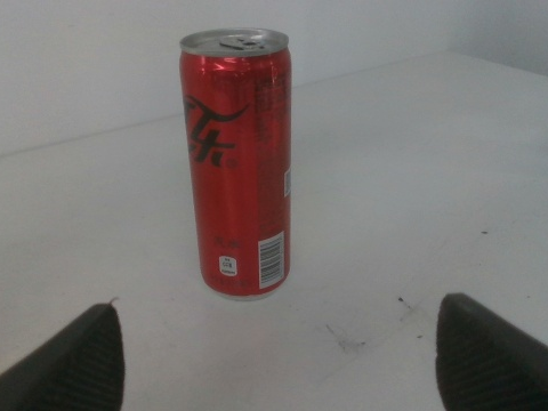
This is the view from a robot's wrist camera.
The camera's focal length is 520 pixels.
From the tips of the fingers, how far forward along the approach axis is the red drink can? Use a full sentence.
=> Depth-wise, along the approach, the red drink can lies in front of the fingers by 15.3 centimeters.
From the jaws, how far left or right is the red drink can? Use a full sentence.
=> For the fingers to line up with the red drink can, the hand should shift 1.6 centimeters to the left.
